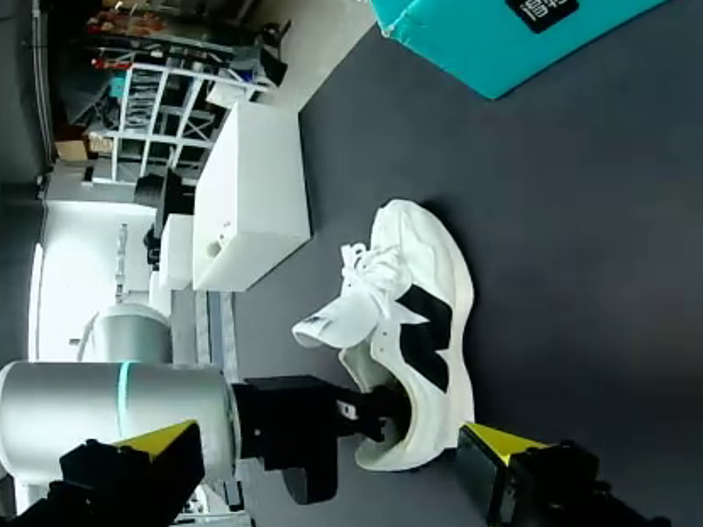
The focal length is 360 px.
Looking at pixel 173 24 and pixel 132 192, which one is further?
pixel 132 192

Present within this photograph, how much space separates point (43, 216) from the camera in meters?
3.58

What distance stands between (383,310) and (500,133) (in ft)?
0.73

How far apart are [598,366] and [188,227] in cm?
166.4

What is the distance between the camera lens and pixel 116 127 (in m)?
3.19

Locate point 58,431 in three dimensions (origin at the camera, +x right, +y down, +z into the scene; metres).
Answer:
(-0.187, 0.102, 0.150)

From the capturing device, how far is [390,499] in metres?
0.41

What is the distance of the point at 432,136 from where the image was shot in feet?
1.37

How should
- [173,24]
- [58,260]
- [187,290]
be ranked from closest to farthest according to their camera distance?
[187,290] → [173,24] → [58,260]

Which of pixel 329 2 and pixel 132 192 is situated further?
pixel 132 192

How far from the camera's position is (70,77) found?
2.17m

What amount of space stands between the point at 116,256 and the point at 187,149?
1.74m

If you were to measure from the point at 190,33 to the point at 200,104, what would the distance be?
1.15 m

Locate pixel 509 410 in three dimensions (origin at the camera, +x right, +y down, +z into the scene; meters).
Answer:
(0.156, 0.139, 0.301)

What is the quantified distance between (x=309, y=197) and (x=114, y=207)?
4.86m

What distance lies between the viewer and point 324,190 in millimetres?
619

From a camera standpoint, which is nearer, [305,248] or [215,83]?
[305,248]

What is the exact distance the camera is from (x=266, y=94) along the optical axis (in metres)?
3.24

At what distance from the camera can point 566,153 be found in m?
0.28

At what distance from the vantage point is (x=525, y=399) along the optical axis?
0.946 feet

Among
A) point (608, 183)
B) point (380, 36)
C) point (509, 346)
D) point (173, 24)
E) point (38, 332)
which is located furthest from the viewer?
point (38, 332)

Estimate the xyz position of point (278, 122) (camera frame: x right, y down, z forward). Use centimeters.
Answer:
(-14.7, -29.6, 69.2)

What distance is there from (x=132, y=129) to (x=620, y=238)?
431.7 centimetres
